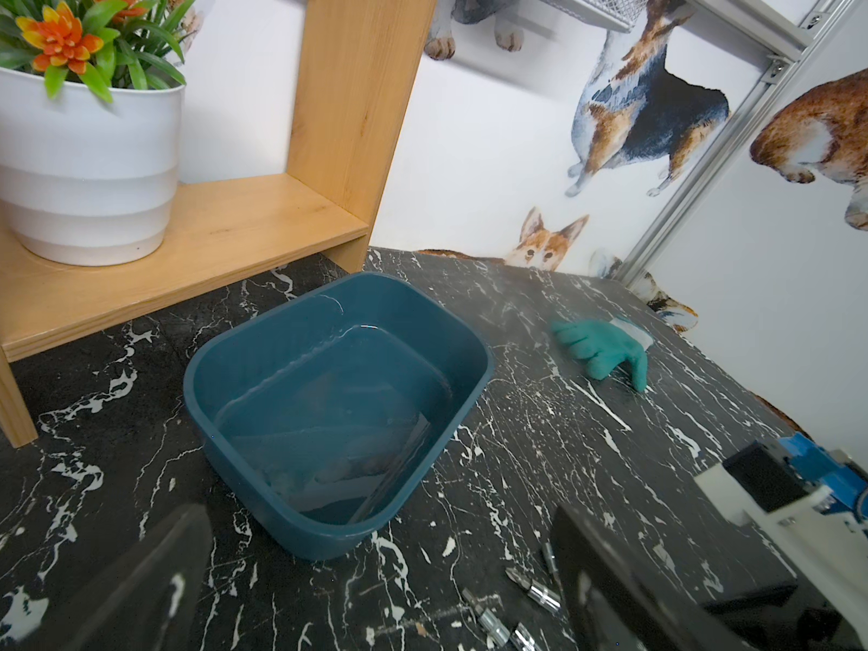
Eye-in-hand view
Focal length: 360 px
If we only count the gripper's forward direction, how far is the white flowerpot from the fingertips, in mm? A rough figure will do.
155 millimetres

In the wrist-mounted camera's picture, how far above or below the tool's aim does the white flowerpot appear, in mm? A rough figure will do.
69 millimetres up

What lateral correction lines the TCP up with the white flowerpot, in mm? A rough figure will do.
172 millimetres to the left

